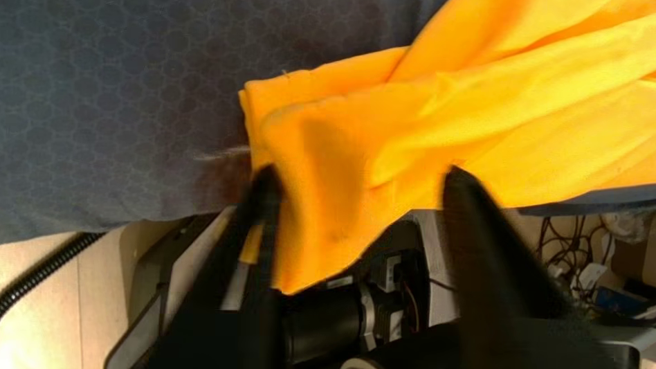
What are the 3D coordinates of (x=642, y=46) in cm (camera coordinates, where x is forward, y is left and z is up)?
(23.6, -16.6, 7.3)

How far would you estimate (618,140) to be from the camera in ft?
0.927

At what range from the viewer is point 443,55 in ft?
0.579

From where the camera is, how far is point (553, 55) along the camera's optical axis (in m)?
0.194

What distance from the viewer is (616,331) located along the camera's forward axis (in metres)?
0.430

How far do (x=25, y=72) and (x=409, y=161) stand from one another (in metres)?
0.127

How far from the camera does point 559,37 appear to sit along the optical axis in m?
0.208

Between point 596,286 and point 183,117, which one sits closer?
point 183,117

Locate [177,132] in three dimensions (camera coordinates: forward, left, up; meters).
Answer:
(0.161, 0.054, 0.019)

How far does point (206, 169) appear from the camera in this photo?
18.2 centimetres

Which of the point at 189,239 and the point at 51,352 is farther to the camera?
the point at 51,352

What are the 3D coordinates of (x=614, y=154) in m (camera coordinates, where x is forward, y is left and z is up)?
(0.289, -0.185, 0.019)

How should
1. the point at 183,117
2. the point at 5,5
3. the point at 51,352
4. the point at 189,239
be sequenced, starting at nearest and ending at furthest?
the point at 5,5 < the point at 183,117 < the point at 189,239 < the point at 51,352

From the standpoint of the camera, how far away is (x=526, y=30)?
0.605 feet

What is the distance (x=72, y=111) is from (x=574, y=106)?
23.3 centimetres

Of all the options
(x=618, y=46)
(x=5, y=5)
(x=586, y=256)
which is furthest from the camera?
(x=586, y=256)

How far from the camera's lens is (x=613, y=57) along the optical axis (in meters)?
0.226

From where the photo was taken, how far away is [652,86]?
261 mm

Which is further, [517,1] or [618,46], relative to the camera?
[618,46]

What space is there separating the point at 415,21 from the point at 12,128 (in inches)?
5.84

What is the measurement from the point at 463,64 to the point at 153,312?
446mm

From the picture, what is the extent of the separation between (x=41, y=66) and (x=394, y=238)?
572 mm

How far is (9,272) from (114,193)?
1.884 feet
